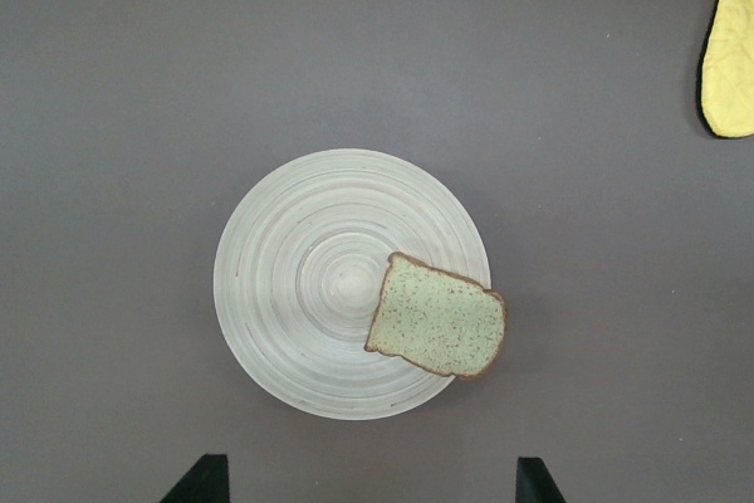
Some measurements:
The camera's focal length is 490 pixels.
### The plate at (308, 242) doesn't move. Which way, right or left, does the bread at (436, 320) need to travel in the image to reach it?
left

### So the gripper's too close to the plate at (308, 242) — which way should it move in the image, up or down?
down

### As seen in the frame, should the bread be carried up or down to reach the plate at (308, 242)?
up

